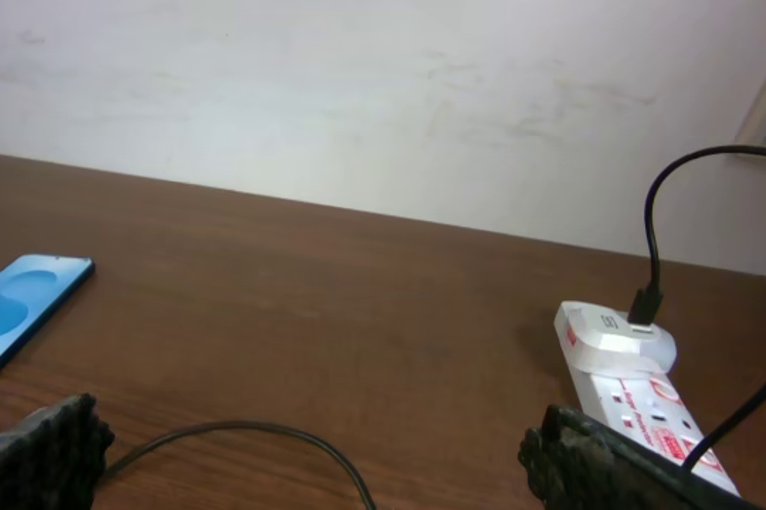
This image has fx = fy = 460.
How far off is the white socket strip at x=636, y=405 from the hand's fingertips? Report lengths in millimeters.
about 312 millimeters
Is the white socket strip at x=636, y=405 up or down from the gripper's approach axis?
down
